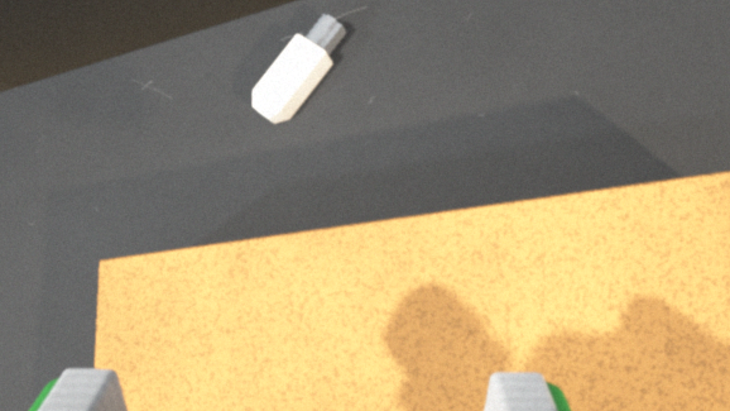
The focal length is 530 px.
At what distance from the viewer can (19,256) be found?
0.27m

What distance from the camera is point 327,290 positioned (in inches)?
7.25

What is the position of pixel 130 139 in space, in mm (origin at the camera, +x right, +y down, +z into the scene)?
(-120, -33, 269)

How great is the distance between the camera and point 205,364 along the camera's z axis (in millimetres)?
189

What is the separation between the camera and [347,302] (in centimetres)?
18.1

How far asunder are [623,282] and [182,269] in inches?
6.04

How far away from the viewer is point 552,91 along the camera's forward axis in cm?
21.9

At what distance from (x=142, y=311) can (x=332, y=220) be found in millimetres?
84

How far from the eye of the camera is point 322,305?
0.18 meters

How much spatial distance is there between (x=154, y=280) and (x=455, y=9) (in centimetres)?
17.3

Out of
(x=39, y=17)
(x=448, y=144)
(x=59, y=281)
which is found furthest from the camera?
(x=39, y=17)

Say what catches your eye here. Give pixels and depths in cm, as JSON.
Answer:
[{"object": "box", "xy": [455, 316], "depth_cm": 17.1}, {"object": "plug", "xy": [297, 71], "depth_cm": 23.9}]

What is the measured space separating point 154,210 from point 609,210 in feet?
0.65

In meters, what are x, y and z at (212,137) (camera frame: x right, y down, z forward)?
(-0.074, -0.033, 0.256)

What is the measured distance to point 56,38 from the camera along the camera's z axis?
76.1 cm

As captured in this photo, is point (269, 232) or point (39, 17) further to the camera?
point (39, 17)

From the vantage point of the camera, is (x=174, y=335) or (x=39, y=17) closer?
(x=174, y=335)

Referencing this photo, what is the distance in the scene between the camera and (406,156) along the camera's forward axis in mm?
229
